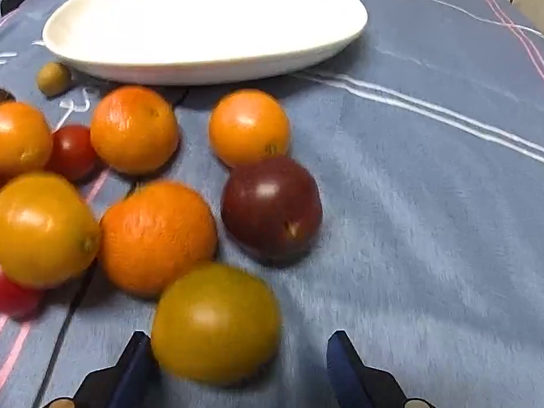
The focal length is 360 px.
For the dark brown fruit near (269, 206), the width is 3.6 centimeters.
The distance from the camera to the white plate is 26.0 centimeters.
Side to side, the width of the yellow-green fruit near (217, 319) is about 3.8 centimeters.
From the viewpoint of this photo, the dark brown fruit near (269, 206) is 12.1 centimeters away.
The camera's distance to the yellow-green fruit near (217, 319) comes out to 9.6 centimeters.
